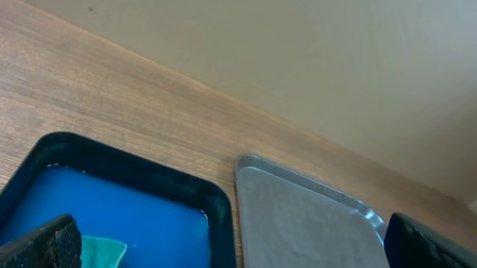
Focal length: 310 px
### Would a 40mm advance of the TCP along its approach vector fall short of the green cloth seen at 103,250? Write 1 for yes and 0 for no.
1

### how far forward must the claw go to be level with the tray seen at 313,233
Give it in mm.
~236mm

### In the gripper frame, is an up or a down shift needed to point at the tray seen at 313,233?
down

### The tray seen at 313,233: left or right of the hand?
right

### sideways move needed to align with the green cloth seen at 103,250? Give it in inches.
3.7in to the left

